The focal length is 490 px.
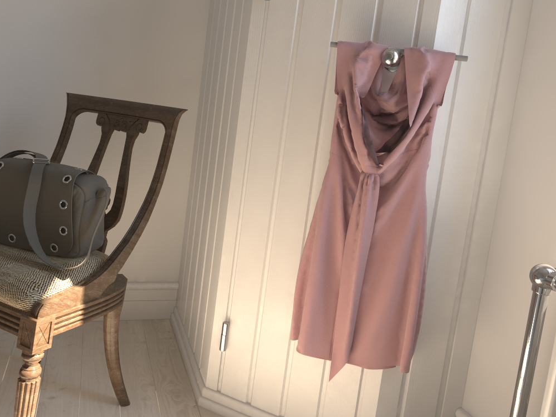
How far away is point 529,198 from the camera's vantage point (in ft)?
4.07

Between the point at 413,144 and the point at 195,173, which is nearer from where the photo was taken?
the point at 413,144

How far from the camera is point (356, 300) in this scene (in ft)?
4.15

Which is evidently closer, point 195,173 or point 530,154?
point 530,154

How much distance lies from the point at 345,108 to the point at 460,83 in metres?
0.30

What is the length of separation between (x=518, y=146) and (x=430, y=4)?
1.44ft

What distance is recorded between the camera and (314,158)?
4.35ft

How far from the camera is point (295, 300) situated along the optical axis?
4.37ft

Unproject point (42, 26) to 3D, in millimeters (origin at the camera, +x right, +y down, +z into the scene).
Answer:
(-844, -650, 1697)

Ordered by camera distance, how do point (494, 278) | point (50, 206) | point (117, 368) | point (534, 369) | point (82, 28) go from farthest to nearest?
point (82, 28)
point (117, 368)
point (494, 278)
point (50, 206)
point (534, 369)

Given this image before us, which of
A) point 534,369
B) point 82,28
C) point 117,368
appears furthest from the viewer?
point 82,28

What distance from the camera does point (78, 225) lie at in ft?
4.01

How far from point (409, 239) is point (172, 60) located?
46.7 inches

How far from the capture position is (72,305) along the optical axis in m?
1.15

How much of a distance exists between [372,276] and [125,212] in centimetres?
110

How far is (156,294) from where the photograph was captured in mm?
2069

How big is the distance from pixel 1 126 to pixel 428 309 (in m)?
1.55

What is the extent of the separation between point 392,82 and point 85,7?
1.20 metres

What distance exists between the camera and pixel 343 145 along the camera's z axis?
124 centimetres

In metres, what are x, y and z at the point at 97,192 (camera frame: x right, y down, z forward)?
(-0.46, -0.04, 1.25)

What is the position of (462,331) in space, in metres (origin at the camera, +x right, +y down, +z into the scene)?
(0.51, 0.34, 1.39)

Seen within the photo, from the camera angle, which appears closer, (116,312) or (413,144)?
(413,144)

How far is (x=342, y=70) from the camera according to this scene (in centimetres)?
119
